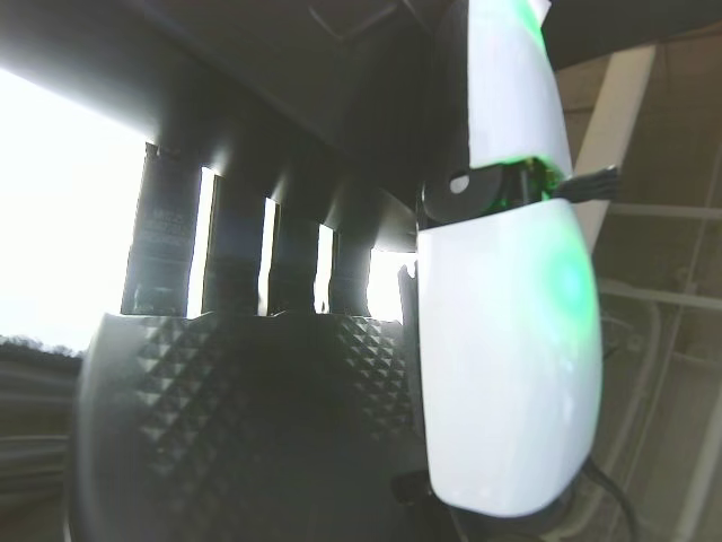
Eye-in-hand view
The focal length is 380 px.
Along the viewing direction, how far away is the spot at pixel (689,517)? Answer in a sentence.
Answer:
The spot at pixel (689,517) sits 152.8 centimeters from the camera.
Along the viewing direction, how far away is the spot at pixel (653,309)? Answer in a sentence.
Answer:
The spot at pixel (653,309) sits 176.8 centimeters from the camera.
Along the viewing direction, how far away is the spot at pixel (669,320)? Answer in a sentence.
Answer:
The spot at pixel (669,320) sits 174.6 centimeters from the camera.
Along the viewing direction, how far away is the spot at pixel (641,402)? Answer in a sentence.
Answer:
The spot at pixel (641,402) sits 178.0 centimeters from the camera.
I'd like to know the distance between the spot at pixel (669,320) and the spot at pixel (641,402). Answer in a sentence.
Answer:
The vector from the spot at pixel (669,320) to the spot at pixel (641,402) has a length of 41.6 centimeters.
